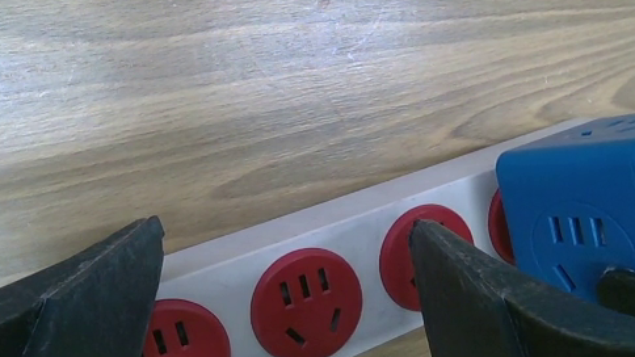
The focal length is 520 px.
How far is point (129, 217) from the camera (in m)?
0.167
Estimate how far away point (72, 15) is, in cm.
15.6
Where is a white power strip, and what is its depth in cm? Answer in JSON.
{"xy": [214, 274], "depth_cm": 15.0}
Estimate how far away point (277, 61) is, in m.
0.180
